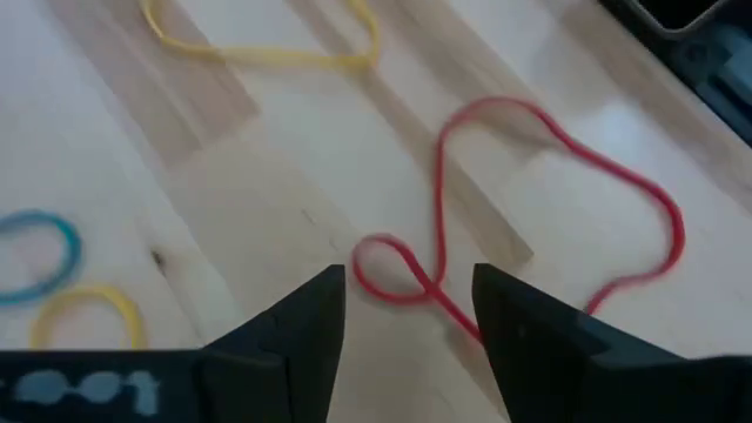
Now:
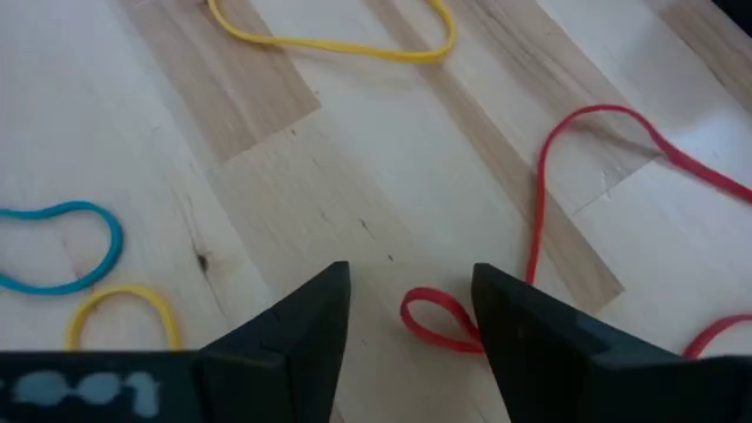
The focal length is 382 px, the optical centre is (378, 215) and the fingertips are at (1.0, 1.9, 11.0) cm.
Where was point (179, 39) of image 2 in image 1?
[121, 54]
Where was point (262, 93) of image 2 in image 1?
[205, 101]
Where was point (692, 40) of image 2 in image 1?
[588, 43]
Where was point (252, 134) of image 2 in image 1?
[197, 140]
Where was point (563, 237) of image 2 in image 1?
[476, 209]
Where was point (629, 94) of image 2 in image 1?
[536, 90]
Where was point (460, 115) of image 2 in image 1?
[386, 112]
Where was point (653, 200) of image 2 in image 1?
[553, 181]
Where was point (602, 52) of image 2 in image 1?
[510, 50]
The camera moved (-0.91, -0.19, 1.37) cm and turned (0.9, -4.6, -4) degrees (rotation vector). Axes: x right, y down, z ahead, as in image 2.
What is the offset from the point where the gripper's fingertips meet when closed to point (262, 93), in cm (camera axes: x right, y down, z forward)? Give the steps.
Match in image 1: (205, 101)
Lens distortion: small, but the point shifts too little to triangulate reliably
Depth by eye: about 11.8 cm
Right of the camera = (x - centre x) * depth / focal length = (262 - 378) * 11.8 / 382 = -3.6 cm
Down from the camera = (y - centre y) * depth / focal length = (93 - 215) * 11.8 / 382 = -3.8 cm
From the fingertips = (right, down, depth) - fingertips = (-3.6, -3.8, 11.8) - (1.0, 1.9, 11.0) = (-4.6, -5.7, 0.8) cm
Between the fingers? no
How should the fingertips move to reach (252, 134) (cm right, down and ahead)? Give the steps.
Match in image 1: (197, 140)
Lens distortion: small
With the camera's turn undone = (197, 140) rotated by (-0.9, 4.6, 4) degrees = (239, 138)
Disparity in x = 239 - 252 = -13 px
Pixels from centre = 239 - 378 = -139 px
Depth = (focal length * move right - pixels from centre * move ahead) / disparity = (382 * (-0.91) - (-139) * 1.37) / (-13) = (-347.62 - (-190.43)) / (-13) = -157.19 / (-13) = 12.1 cm
Right of the camera = (x - centre x) * depth / focal length = (252 - 378) * 12.1 / 382 = -4.0 cm
Down from the camera = (y - centre y) * depth / focal length = (134 - 215) * 12.1 / 382 = -2.6 cm
From the fingertips = (right, down, depth) - fingertips = (-4.0, -2.6, 12.1) - (1.0, 1.9, 11.0) = (-5.0, -4.5, 1.1) cm
Between the fingers? no
